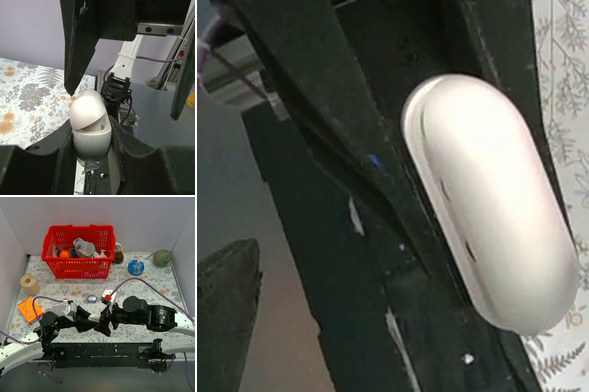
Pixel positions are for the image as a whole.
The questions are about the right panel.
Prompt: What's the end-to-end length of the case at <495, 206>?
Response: 2.6 inches

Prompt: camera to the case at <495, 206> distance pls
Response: 5.7 inches

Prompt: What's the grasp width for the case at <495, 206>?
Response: 1.1 inches

